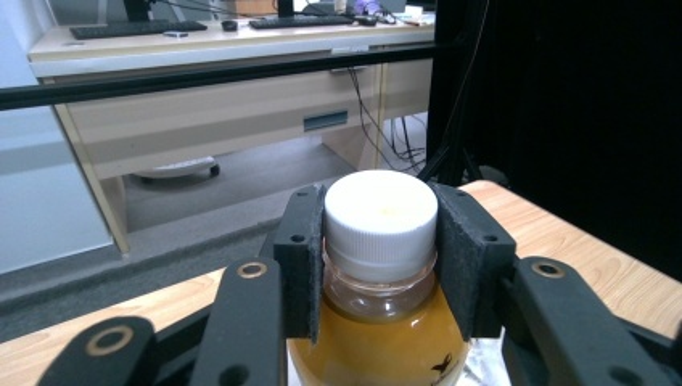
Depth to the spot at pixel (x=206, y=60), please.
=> It's 113 centimetres away.
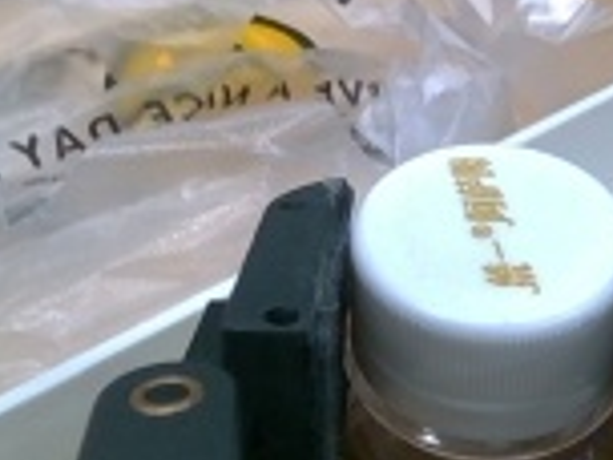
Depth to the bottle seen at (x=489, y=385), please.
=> It's 8 centimetres away.
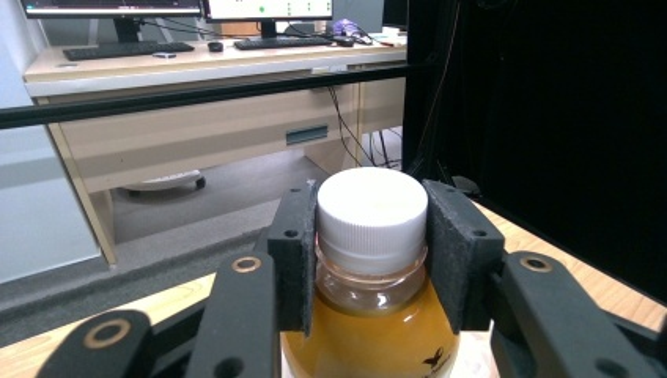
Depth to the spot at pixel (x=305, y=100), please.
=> It's 150 centimetres away.
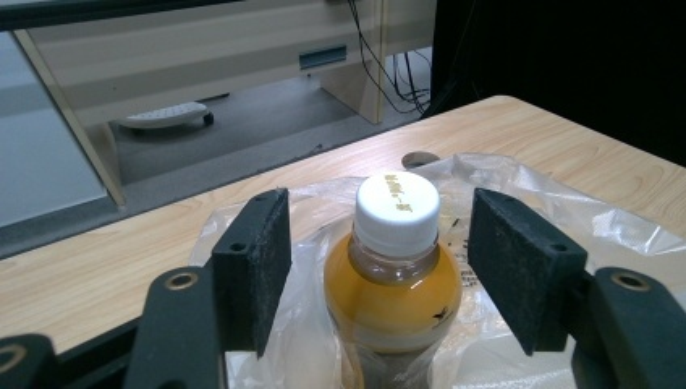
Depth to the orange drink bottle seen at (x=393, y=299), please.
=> It's 13 centimetres away.
